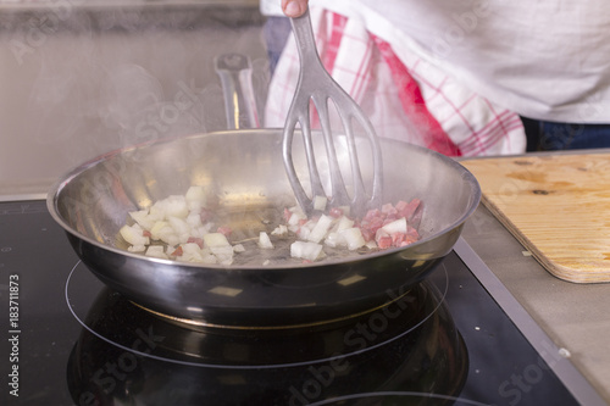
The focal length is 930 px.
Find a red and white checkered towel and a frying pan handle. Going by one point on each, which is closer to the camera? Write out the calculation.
Red and white checkered towel: at (399, 93), depth ≈ 89.7 cm
Frying pan handle: at (237, 90), depth ≈ 81.6 cm
Comparison: 81.6 < 89.7
Closer to the camera: frying pan handle
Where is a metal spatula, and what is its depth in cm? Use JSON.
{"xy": [347, 112], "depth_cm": 65.9}
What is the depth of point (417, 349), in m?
0.533
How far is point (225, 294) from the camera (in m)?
0.498
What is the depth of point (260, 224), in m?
0.678
